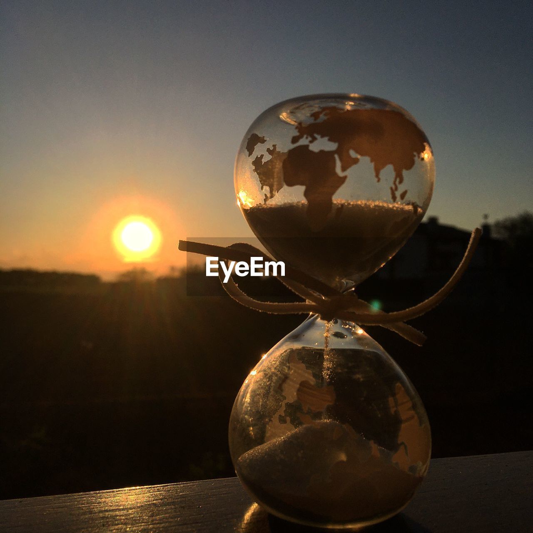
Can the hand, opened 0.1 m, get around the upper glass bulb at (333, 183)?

yep

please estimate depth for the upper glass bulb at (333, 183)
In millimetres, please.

283

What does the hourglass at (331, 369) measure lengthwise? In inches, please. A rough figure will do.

6

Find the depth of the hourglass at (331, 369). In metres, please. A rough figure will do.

0.30

